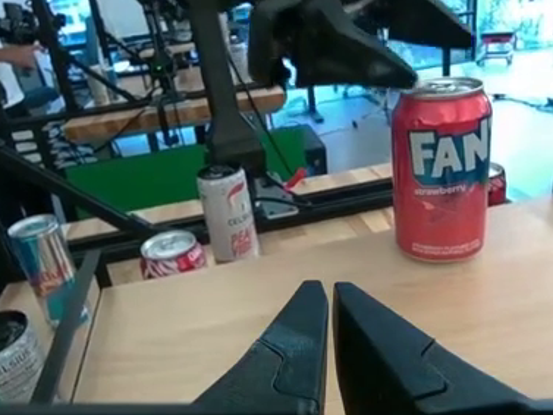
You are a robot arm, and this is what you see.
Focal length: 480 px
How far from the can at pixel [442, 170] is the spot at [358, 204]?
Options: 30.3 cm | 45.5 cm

45.5 cm

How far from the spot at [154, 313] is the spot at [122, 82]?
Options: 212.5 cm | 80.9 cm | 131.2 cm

212.5 cm

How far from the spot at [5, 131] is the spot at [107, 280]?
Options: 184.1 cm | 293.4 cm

184.1 cm

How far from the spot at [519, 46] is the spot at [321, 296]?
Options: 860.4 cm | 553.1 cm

553.1 cm

